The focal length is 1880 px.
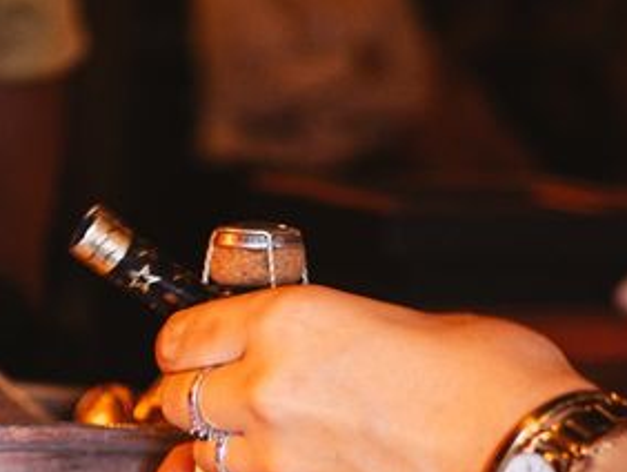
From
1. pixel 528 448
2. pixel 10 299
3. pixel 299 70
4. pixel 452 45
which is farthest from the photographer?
pixel 452 45

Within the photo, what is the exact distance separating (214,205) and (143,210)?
1.12m

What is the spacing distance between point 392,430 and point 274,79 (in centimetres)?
346

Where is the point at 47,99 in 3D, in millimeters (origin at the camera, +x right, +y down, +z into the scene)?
(-248, -128, 1743)

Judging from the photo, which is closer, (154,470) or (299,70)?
(154,470)

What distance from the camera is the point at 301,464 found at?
0.62 m

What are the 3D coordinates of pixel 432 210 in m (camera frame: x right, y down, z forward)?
(0.12, -0.03, 1.90)

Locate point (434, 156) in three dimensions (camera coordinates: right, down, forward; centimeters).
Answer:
(29, -19, 448)

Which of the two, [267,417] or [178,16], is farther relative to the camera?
[178,16]

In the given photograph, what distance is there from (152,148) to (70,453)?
464cm

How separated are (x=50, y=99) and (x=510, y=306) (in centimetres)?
51

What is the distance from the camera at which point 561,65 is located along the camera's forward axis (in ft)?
17.7

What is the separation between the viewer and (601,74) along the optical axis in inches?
214

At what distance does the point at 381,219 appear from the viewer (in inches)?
74.1

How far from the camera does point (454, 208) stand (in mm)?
1912

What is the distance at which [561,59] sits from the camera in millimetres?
5415

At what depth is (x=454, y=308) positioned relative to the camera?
74.4 inches

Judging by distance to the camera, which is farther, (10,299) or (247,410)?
(10,299)

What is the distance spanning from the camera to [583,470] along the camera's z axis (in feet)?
2.00

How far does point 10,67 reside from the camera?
66.9 inches

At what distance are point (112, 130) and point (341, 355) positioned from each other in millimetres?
4065

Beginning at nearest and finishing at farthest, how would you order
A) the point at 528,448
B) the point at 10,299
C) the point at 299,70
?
the point at 528,448
the point at 10,299
the point at 299,70

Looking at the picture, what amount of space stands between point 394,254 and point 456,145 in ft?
8.87
